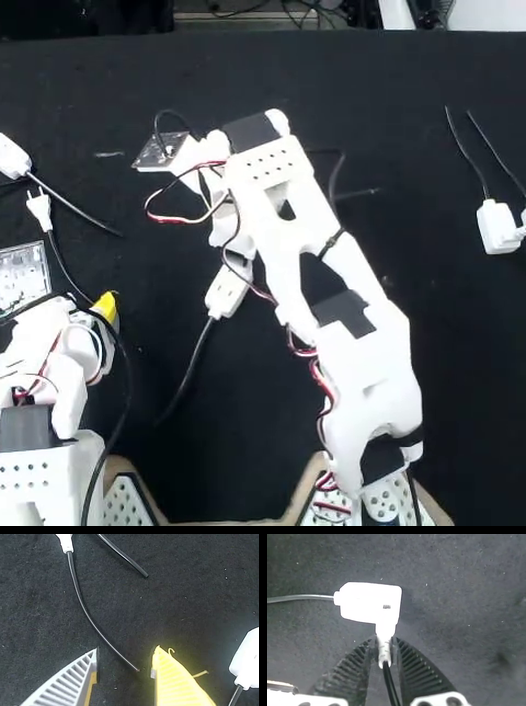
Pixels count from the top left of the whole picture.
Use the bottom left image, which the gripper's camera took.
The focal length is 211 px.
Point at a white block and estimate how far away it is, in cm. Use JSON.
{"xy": [254, 656], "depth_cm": 17.7}
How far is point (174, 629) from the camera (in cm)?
19.0
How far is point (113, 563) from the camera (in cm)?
20.2
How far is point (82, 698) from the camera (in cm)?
9.5
